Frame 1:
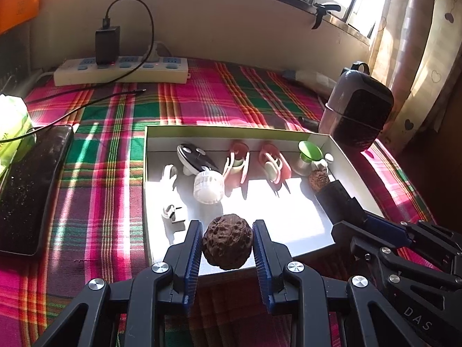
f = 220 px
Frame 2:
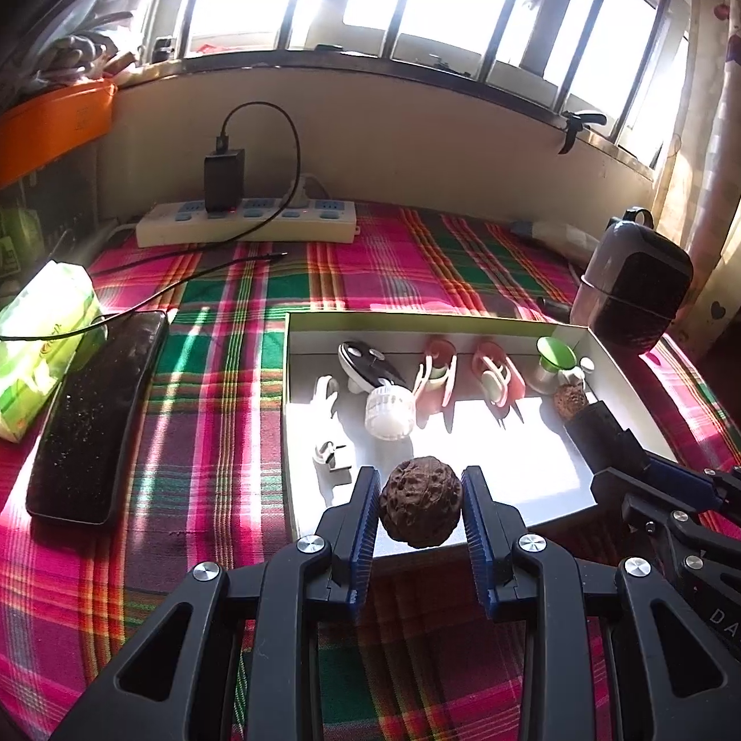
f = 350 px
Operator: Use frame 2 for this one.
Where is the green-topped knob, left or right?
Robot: right
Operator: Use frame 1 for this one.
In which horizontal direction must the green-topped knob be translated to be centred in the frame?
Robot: left
